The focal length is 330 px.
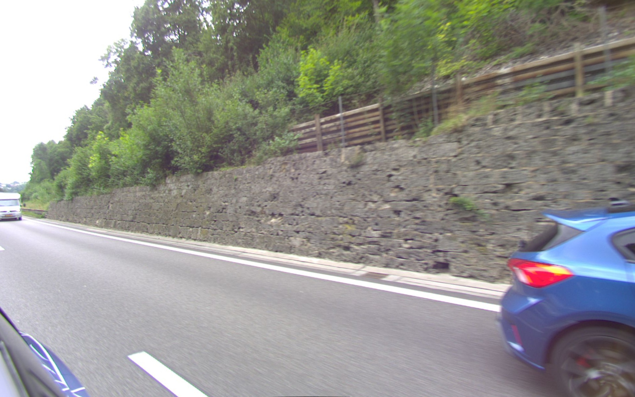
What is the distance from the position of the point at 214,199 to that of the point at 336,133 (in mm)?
5153

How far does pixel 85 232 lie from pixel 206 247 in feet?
38.2

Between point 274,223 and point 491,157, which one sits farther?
point 274,223

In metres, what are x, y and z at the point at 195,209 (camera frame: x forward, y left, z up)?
(12.59, 4.46, -0.45)

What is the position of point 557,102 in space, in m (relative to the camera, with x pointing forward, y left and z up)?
(5.60, -4.16, 1.57)

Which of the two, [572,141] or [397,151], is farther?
[397,151]

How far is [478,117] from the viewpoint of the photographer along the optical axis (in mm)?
6356

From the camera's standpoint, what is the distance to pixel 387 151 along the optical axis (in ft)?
24.8

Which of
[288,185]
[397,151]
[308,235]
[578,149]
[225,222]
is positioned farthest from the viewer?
[225,222]

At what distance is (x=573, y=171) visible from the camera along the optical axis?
17.1ft

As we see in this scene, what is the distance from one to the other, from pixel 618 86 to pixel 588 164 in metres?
1.26

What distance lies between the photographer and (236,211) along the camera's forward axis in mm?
10733

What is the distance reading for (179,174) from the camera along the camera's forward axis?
47.1 feet

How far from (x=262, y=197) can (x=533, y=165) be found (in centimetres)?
695

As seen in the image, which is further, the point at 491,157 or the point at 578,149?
the point at 491,157

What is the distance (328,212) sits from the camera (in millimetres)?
8198

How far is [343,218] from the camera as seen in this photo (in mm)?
7918

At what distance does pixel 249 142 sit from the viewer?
39.9 ft

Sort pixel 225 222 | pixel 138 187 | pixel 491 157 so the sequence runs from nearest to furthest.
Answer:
1. pixel 491 157
2. pixel 225 222
3. pixel 138 187

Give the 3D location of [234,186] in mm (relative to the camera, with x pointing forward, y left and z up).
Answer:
(11196, 2629, 361)

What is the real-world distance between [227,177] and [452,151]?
7757 mm

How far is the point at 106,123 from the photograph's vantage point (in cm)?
4833

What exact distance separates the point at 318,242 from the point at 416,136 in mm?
3345
